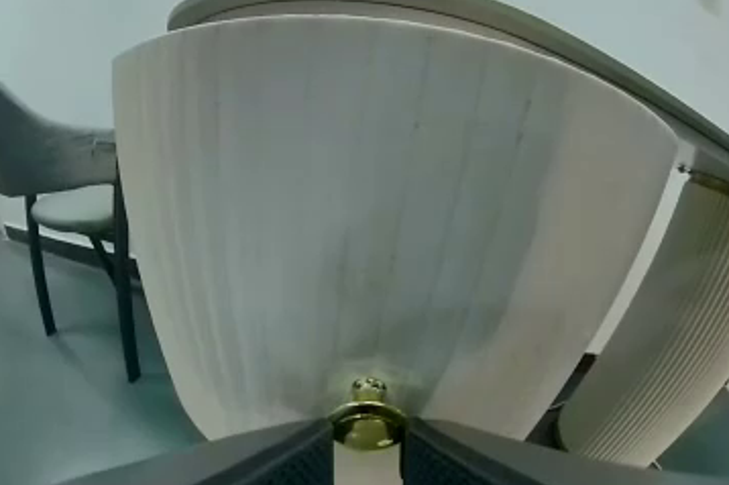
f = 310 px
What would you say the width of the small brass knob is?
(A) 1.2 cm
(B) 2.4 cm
B
